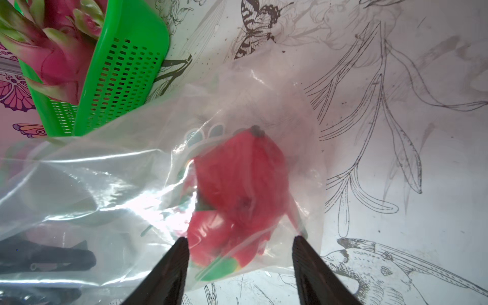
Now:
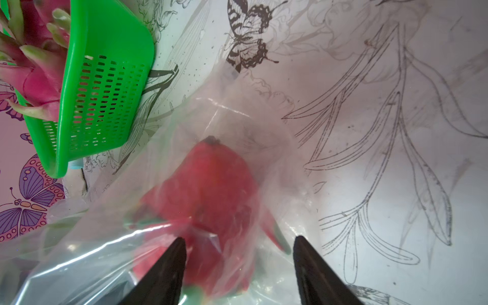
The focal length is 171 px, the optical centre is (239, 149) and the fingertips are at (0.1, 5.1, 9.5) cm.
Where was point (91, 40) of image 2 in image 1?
[121, 24]
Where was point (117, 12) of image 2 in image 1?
[142, 3]
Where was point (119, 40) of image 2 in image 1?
[142, 27]
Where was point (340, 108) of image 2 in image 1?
[335, 88]
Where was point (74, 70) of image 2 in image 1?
[104, 48]
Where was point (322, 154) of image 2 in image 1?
[321, 127]
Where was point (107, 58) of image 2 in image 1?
[130, 42]
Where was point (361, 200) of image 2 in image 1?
[352, 163]
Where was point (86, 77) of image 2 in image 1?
[110, 57]
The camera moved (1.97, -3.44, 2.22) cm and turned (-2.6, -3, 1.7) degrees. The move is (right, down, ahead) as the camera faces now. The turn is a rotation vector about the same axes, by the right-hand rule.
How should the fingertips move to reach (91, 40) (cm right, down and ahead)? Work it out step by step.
Same point in image 1: (121, 24)
Lens distortion: small
Without the rotation = (121, 24) rotated by (2.6, 3, -1.7) degrees = (126, 20)
Shift in x = 126 − 91 = 35 px
Pixels from centre = 126 − 239 = -113 px
Depth = (focal length × move right − pixels from centre × move ahead) ÷ shift = (171 × 1.97 − (-113) × 2.22) ÷ 35 = (336.87 − (-250.86)) ÷ 35 = 587.73 ÷ 35 = 16.8 cm
Right of the camera ≈ -14.6 cm
Down from the camera ≈ -10.0 cm
Offset = (right, down, depth) − fingertips = (-14.6, -10.0, 16.8) − (0.1, 5.1, 9.5) = (-14.7, -15.1, 7.3) cm
Between the fingers? no
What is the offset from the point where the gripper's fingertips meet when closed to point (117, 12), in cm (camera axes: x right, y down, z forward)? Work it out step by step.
Same point in image 1: (142, 3)
Lens distortion: small
Without the rotation = (142, 3) rotated by (2.6, 3, -1.7) degrees = (146, -3)
Shift in x = 146 − 117 = 29 px
Pixels from centre = 146 − 239 = -93 px
Depth = (focal length × move right − pixels from centre × move ahead) ÷ shift = (171 × 1.97 − (-93) × 2.22) ÷ 29 = (336.87 − (-206.46)) ÷ 29 = 543.33 ÷ 29 = 18.7 cm
Right of the camera ≈ -13.3 cm
Down from the camera ≈ -14.0 cm
Offset = (right, down, depth) − fingertips = (-13.3, -14.0, 18.7) − (0.1, 5.1, 9.5) = (-13.4, -19.1, 9.2) cm
Between the fingers? no
